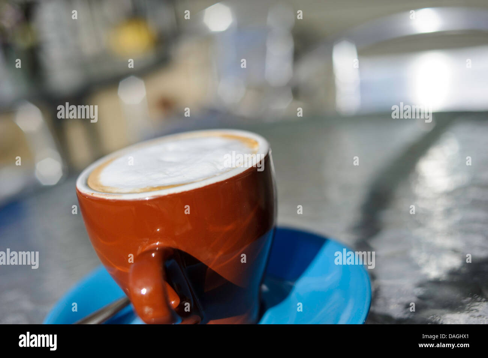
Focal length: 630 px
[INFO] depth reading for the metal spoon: 292 mm
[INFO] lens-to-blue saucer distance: 313 mm
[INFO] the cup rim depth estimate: 255 mm
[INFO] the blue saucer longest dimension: 153 mm
